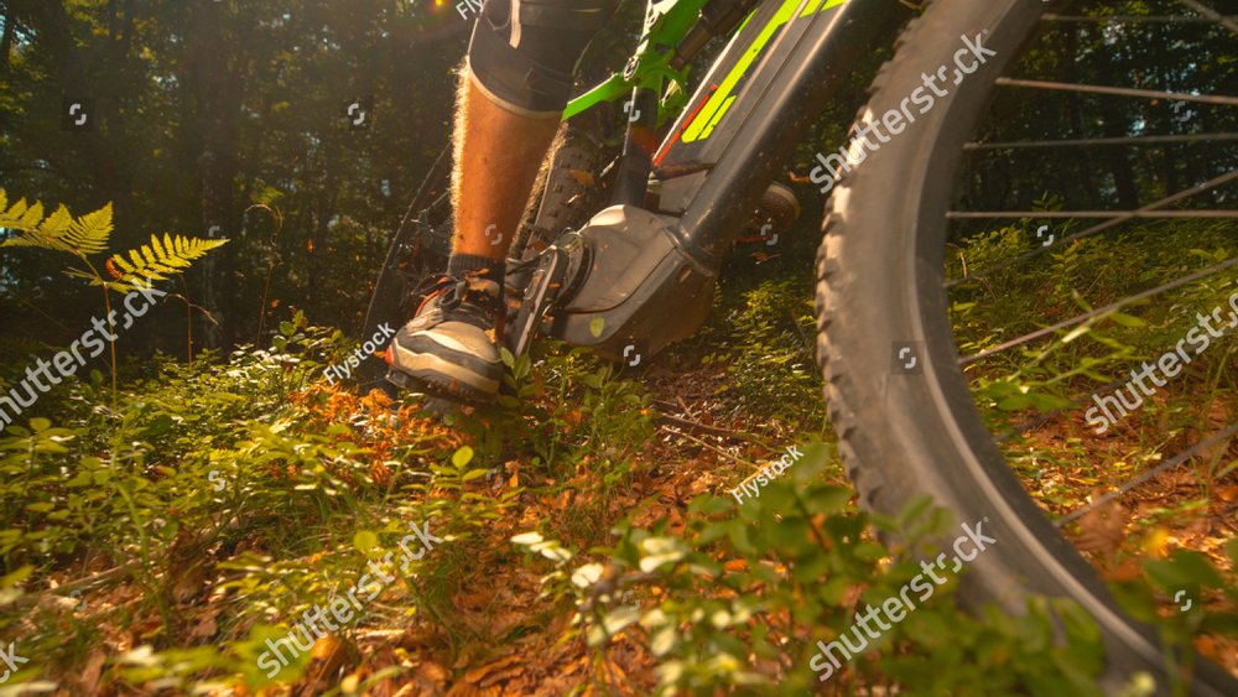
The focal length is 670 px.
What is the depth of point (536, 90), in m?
0.888
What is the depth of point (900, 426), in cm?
48.2
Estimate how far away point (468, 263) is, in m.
0.942
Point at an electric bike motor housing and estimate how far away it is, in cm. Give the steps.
Position in the image: (622, 284)
Edge pixels: (528, 289), (713, 281)
Apparent span = √((713 - 528)² + (289 - 281)²) = 185 px
True span ≈ 22.7 cm
Depth = focal length × true span / apparent span = 670 × 22.7 / 185 = 82.2 cm
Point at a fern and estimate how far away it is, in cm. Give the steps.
Position in the image: (152, 261)
Edge pixels: (71, 275), (227, 240)
Apparent span = √((227 - 71)² + (275 - 240)²) = 160 px
True span ≈ 20.9 cm
Depth = focal length × true span / apparent span = 670 × 20.9 / 160 = 87.5 cm
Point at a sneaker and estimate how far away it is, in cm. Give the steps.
Position in the image: (452, 342)
Edge pixels: (427, 390), (484, 276)
Apparent span = √((484 - 427)² + (390 - 276)²) = 127 px
True span ≈ 16.1 cm
Depth = focal length × true span / apparent span = 670 × 16.1 / 127 = 84.9 cm
